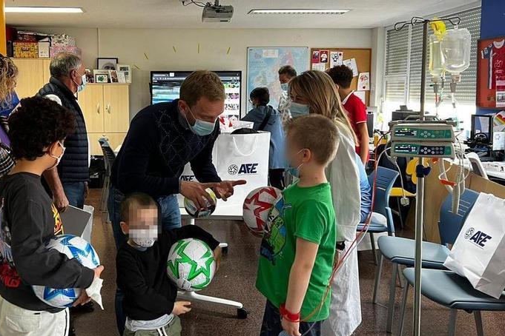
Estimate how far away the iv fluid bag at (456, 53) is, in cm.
366.4
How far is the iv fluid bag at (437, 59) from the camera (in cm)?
296.3
